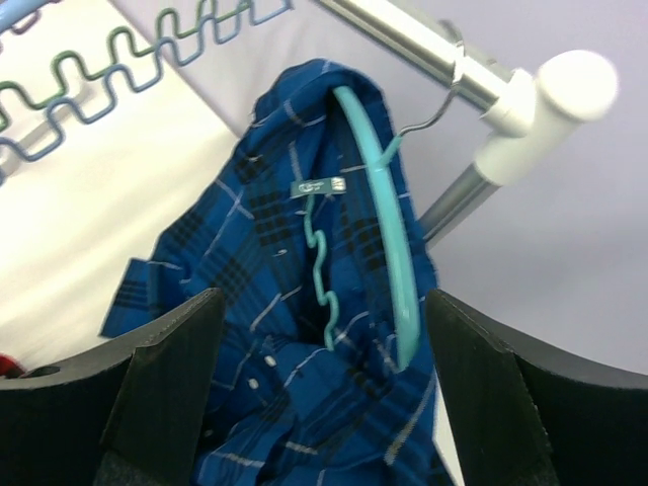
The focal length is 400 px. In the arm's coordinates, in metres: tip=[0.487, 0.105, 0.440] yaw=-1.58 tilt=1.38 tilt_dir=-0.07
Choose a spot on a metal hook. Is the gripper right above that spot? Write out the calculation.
Metal hook: pixel (458, 73)
Going straight down, the gripper lands at: (234, 403)
Offset right in the image ~ 0.046 m
Offset up in the image ~ 0.089 m
Image right, in the arm's axes = (cos(yaw), sin(yaw)) = (cos(-1.58), sin(-1.58)) = (-0.009, -1.000)
Image up, in the arm's axes = (-sin(yaw), cos(yaw)) = (1.000, -0.009)
Move = offset right * image right + offset up * image up = 0.046 * (-0.009, -1.000) + 0.089 * (1.000, -0.009) = (0.089, -0.047) m
New position = tip + move = (0.487, 0.105) + (0.089, -0.047) = (0.576, 0.058) m
Length of the move = sqrt(0.089**2 + (-0.047)**2) = 0.101 m
Lined up (within 0.02 m)? 0.101 >= 0.02, so no
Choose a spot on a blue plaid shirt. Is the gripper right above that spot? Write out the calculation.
Blue plaid shirt: pixel (300, 414)
Going straight down, the gripper lands at: (234, 403)
Offset right in the image ~ 0.018 m
Offset up in the image ~ -0.030 m
Image right, in the arm's axes = (cos(yaw), sin(yaw)) = (cos(-1.58), sin(-1.58)) = (-0.009, -1.000)
Image up, in the arm's axes = (-sin(yaw), cos(yaw)) = (1.000, -0.009)
Move = offset right * image right + offset up * image up = 0.018 * (-0.009, -1.000) + (-0.030) * (1.000, -0.009) = (-0.030, -0.018) m
New position = tip + move = (0.487, 0.105) + (-0.030, -0.018) = (0.457, 0.087) m
Length of the move = sqrt((-0.030)**2 + (-0.018)**2) = 0.035 m
Lined up (within 0.02 m)? 0.035 >= 0.02, so no
